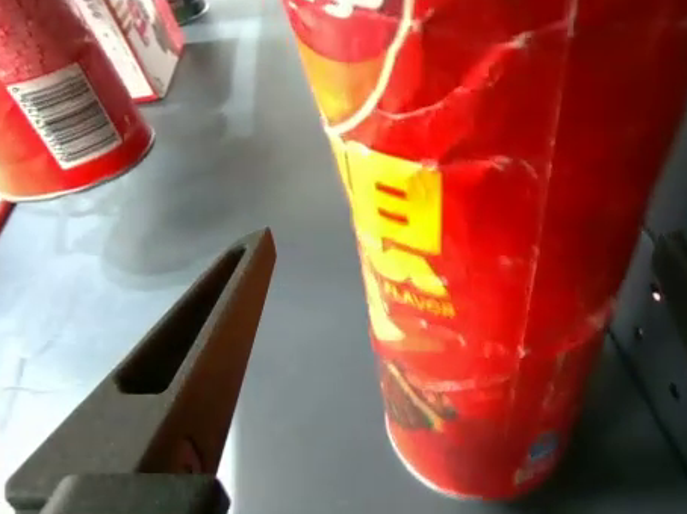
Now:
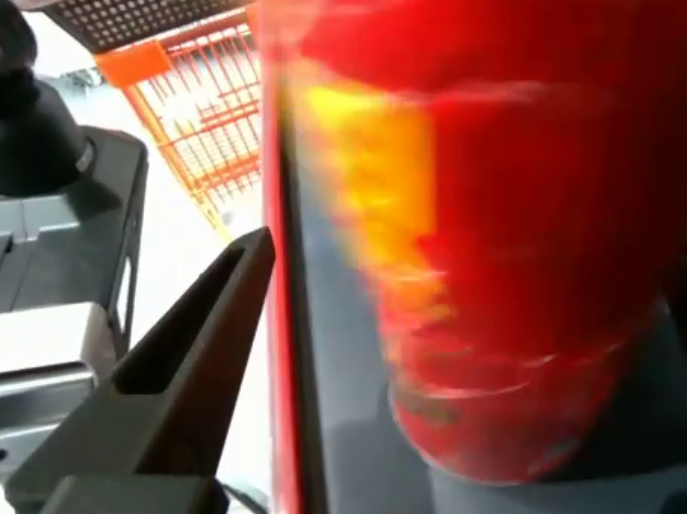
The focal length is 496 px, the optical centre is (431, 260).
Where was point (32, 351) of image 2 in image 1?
out of view
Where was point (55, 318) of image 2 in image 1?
out of view
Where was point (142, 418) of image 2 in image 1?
on the gripper
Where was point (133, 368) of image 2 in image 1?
on the gripper
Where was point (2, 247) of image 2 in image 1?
out of view
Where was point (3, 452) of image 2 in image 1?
out of view
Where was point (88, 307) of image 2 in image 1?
out of view
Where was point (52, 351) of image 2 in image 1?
out of view
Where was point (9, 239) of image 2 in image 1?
out of view
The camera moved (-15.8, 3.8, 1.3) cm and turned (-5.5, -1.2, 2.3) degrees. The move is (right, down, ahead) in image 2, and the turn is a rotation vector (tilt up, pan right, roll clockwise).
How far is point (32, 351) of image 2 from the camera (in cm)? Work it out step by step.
In image 1: out of view, so can't triangulate
Estimated depth ≈ 32.4 cm
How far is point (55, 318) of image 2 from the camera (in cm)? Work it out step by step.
In image 1: out of view, so can't triangulate
Estimated depth ≈ 33.9 cm
